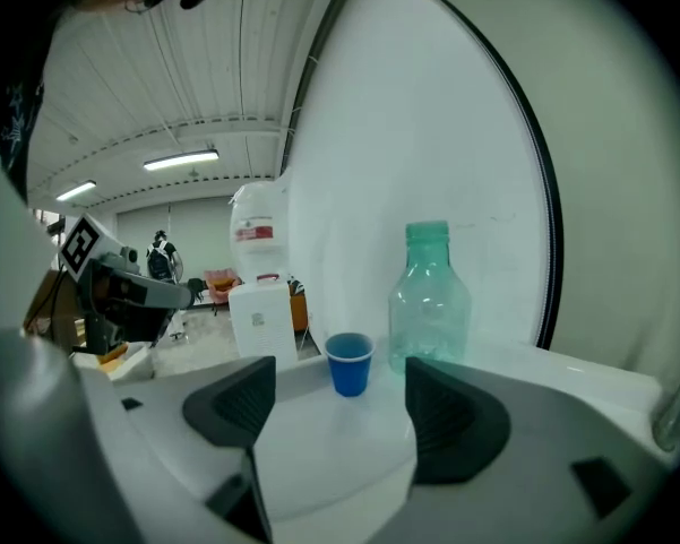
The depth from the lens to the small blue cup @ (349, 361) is 19.8cm.
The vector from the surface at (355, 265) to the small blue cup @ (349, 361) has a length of 52.5cm.
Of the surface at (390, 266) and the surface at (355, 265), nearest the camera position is the surface at (390, 266).
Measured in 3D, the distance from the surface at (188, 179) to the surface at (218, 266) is 211.0cm.
